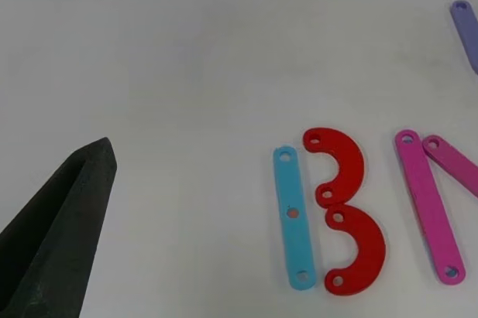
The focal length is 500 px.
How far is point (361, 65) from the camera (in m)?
0.45
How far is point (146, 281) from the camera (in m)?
0.38
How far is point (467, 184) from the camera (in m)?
0.39
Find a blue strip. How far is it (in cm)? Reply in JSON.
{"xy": [299, 264], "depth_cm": 36.5}
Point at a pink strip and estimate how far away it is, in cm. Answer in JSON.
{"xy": [434, 221], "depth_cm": 37.2}
